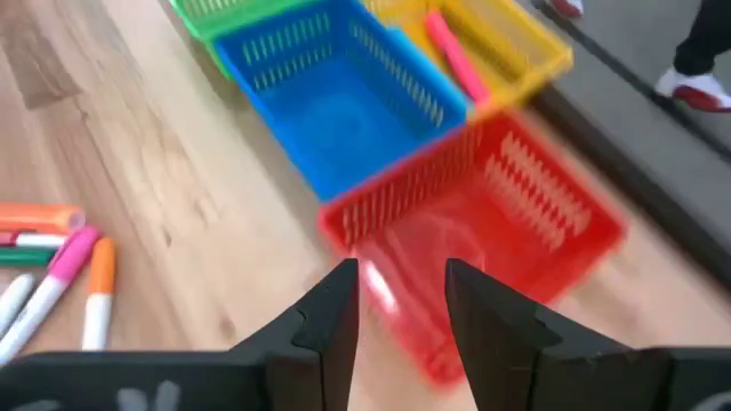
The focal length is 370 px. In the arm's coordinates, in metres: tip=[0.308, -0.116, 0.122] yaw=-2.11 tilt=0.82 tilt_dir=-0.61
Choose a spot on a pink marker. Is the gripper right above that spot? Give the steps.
Pink marker: at (70, 260)
Spot straight below the gripper: (367, 335)
Gap right in the picture ≈ -0.189 m
Gap up in the picture ≈ 0.041 m
Picture right, in the arm's axes = (cos(yaw), sin(yaw)) = (cos(-2.11), sin(-2.11)) = (-0.513, -0.858)
Picture up, in the arm's axes = (-sin(yaw), cos(yaw)) = (0.858, -0.513)
Move = gap right · picture right + gap up · picture up = -0.189 · (-0.513, -0.858) + 0.041 · (0.858, -0.513) = (0.132, 0.141) m
New position = tip + move = (0.308, -0.116) + (0.132, 0.141) = (0.440, 0.025) m
Length of the move = √(0.132² + 0.141²) = 0.193 m
Lined up (within 0.02 m)? 0.193 ≥ 0.02, so no
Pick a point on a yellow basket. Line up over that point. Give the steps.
Yellow basket: at (519, 55)
Spot straight below the gripper: (367, 335)
Gap right in the picture ≈ 0.125 m
Gap up in the picture ≈ 0.222 m
Picture right, in the arm's axes = (cos(yaw), sin(yaw)) = (cos(-2.11), sin(-2.11)) = (-0.513, -0.858)
Picture up, in the arm's axes = (-sin(yaw), cos(yaw)) = (0.858, -0.513)
Move = gap right · picture right + gap up · picture up = 0.125 · (-0.513, -0.858) + 0.222 · (0.858, -0.513) = (0.126, -0.221) m
New position = tip + move = (0.308, -0.116) + (0.126, -0.221) = (0.434, -0.337) m
Length of the move = √(0.126² + (-0.221)²) = 0.254 m
Lined up before moving (within 0.02 m)? 0.254 ≥ 0.02, so no
